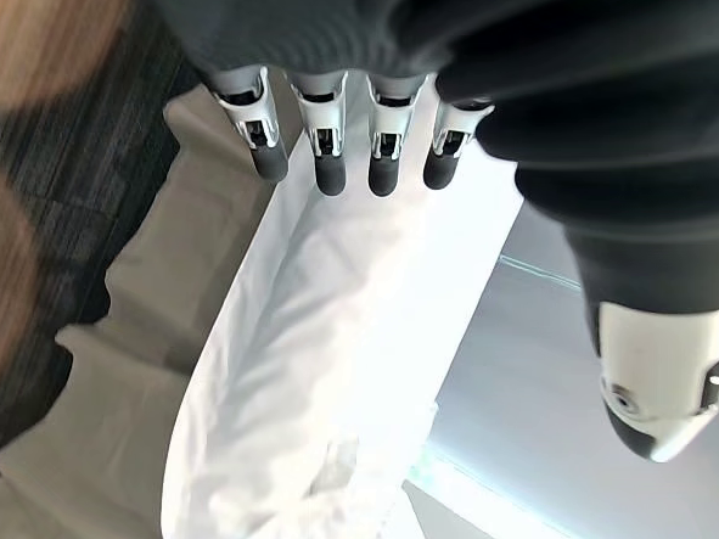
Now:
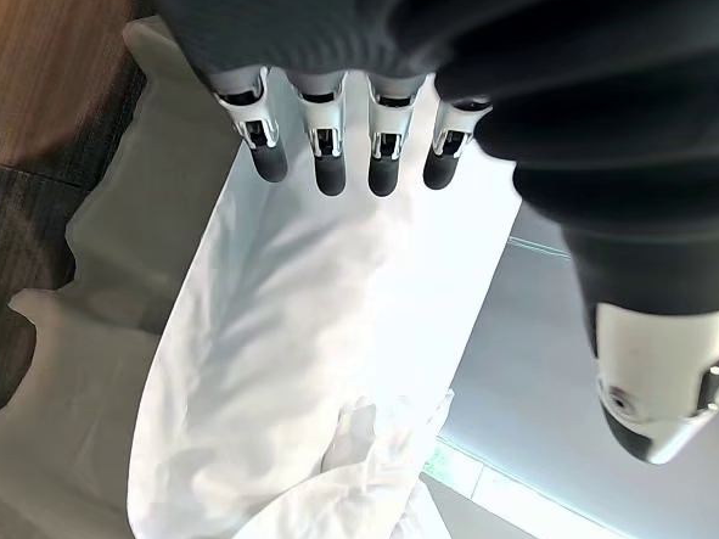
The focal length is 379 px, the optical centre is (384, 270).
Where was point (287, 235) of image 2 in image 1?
[296, 301]
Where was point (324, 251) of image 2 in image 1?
[326, 315]
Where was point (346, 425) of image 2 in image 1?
[333, 456]
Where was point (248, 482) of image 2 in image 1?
[253, 502]
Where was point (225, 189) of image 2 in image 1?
[247, 258]
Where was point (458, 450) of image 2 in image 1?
[440, 458]
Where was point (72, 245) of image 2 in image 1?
[109, 287]
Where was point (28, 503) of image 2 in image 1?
[61, 506]
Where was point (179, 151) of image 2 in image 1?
[207, 214]
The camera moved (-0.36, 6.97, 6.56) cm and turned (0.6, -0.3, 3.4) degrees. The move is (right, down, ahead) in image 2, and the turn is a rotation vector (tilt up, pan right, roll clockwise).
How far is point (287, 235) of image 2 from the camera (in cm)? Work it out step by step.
Same point in image 1: (296, 301)
Lens distortion: small
Without the rotation = (296, 301) rotated by (-0.6, 0.3, -3.4) degrees = (300, 310)
Shift in y = 310 − 235 = 75 px
Pixels from centre = 310 − 270 = 40 px
Depth = (focal length × move down − pixels from centre × move ahead) ÷ shift = (379 × 6.97 − 40 × 6.56) ÷ 75 = (2641.63 − 262.4) ÷ 75 = 2379.23 ÷ 75 = 31.7 cm
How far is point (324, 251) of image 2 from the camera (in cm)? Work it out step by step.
Same point in image 1: (326, 315)
Lens distortion: small
Without the rotation = (326, 315) rotated by (-0.6, 0.3, -3.4) degrees = (331, 322)
Shift in y = 322 − 251 = 71 px
Pixels from centre = 322 − 270 = 52 px
Depth = (focal length × move down − pixels from centre × move ahead) ÷ shift = (379 × 6.97 − 52 × 6.56) ÷ 71 = (2641.63 − 341.12) ÷ 71 = 2300.51 ÷ 71 = 32.4 cm
